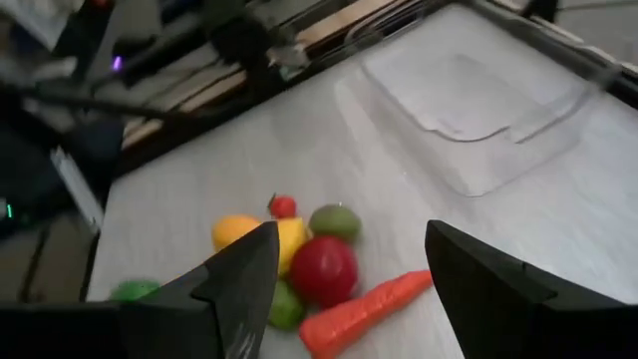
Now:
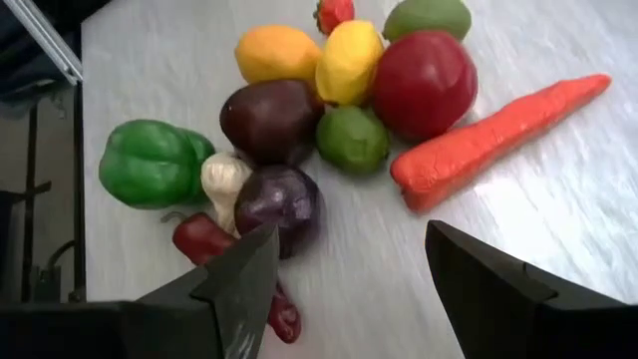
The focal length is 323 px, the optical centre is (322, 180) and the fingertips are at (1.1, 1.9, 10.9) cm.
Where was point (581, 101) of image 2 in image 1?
[420, 287]
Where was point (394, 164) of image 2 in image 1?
[301, 327]
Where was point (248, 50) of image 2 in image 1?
[218, 234]
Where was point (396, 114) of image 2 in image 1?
[304, 290]
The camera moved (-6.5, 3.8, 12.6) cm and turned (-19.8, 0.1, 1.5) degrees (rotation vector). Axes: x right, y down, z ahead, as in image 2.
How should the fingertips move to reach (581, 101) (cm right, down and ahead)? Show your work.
Same point in image 1: (420, 287)
Lens distortion: small
With the camera's turn undone = (420, 287) rotated by (19.8, -0.1, -1.5) degrees = (416, 169)
Shift in x = 416 − 581 = -165 px
Pixels from centre = 416 − 322 = 94 px
Depth = (focal length × move right − pixels from centre × move ahead) / shift = (323 × (-6.5) − 94 × 12.6) / (-165) = (-2099.5 − 1184.4) / (-165) = -3283.9 / (-165) = 19.9 cm
Right of the camera ≈ 16.2 cm
Down from the camera ≈ -5.0 cm
From the fingertips = (right, down, depth) − fingertips = (16.2, -5.0, 19.9) − (1.1, 1.9, 10.9) = (15.1, -6.9, 9.0) cm
Between the fingers? no
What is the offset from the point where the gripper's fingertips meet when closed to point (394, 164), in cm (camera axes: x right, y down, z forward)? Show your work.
Same point in image 1: (301, 327)
Lens distortion: small
With the camera's turn undone = (301, 327) rotated by (19.8, -0.1, -1.5) degrees = (304, 207)
Shift in x = 304 − 394 = -90 px
Pixels from centre = 304 − 322 = -18 px
Depth = (focal length × move right − pixels from centre × move ahead) / shift = (323 × (-6.5) − (-18) × 12.6) / (-90) = (-2099.5 − (-226.8)) / (-90) = -1872.7 / (-90) = 20.8 cm
Right of the camera = (x − centre x) × depth / focal length = (394 − 322) × 20.8 / 323 = 4.6 cm
Down from the camera = (y − centre y) × depth / focal length = (164 − 180) × 20.8 / 323 = -1.0 cm
From the fingertips = (right, down, depth) − fingertips = (4.6, -1.0, 20.8) − (1.1, 1.9, 10.9) = (3.5, -2.9, 9.9) cm
Between the fingers? no
